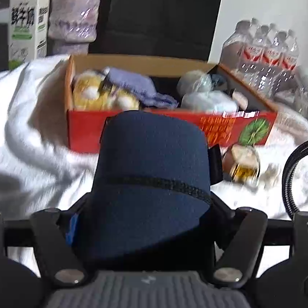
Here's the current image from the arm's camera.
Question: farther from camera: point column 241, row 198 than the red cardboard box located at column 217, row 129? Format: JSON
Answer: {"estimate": false}

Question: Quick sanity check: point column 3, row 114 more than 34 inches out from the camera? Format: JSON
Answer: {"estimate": false}

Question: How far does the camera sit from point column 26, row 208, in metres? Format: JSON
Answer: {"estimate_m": 0.244}

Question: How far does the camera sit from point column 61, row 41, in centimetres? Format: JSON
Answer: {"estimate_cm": 55.8}

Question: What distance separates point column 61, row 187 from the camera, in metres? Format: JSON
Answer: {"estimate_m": 0.266}

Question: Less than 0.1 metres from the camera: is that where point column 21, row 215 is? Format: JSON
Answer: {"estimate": false}

